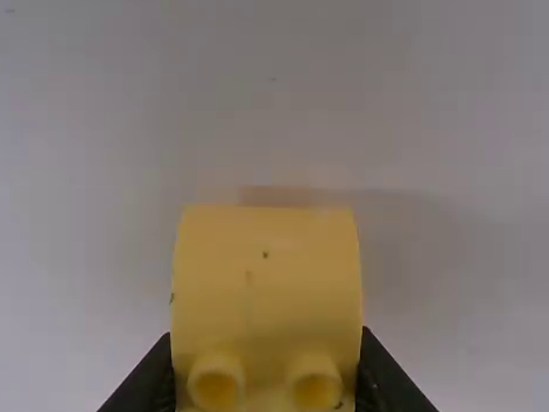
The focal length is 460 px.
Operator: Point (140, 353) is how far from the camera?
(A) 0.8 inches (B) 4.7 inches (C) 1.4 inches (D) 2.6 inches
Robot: B
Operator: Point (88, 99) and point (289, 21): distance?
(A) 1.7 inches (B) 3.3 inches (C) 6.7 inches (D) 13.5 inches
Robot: A
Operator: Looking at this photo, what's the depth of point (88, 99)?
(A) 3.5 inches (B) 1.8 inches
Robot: A
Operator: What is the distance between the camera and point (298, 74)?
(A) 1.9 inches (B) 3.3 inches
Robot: B
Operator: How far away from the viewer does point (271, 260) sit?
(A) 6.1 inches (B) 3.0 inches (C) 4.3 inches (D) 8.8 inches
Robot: B
